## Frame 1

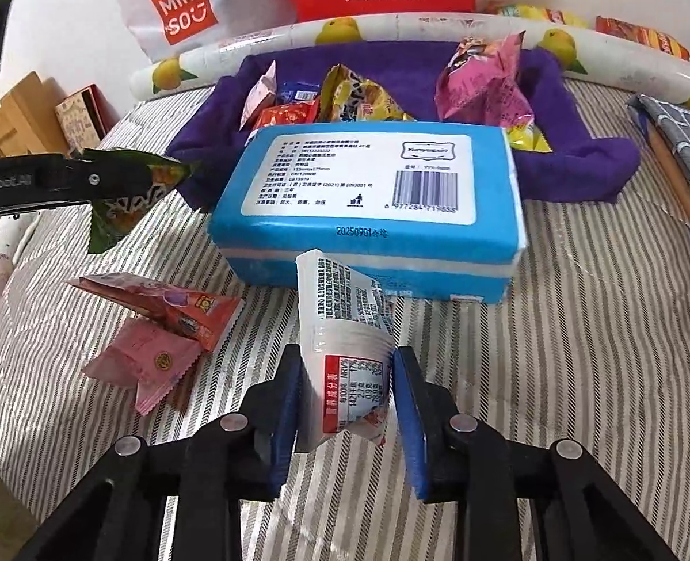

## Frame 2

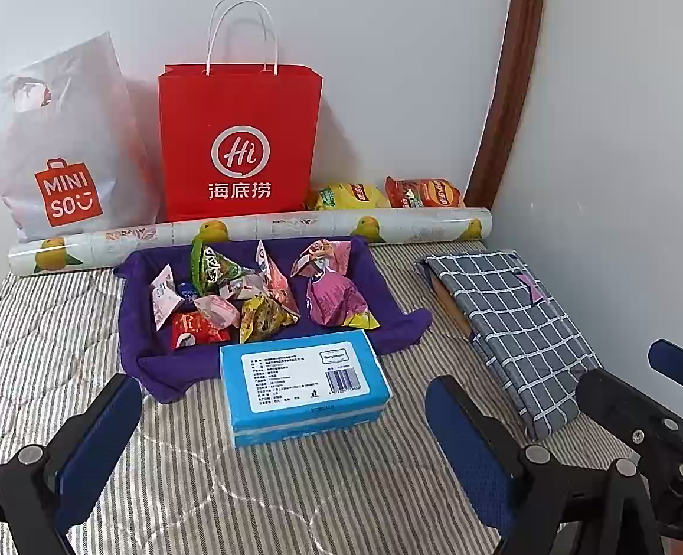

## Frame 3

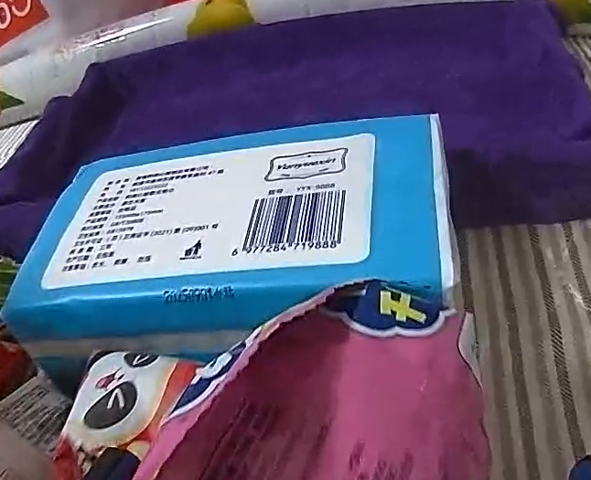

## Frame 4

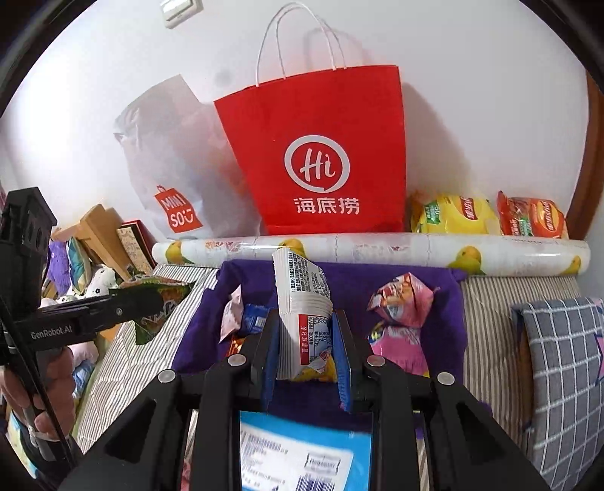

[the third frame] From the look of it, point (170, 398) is 13.6 cm from the camera.
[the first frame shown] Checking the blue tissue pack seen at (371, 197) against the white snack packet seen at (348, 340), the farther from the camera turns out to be the blue tissue pack.
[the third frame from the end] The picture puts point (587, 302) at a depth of 61.4 cm.
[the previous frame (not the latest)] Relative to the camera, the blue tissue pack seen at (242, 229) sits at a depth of 17.4 cm.
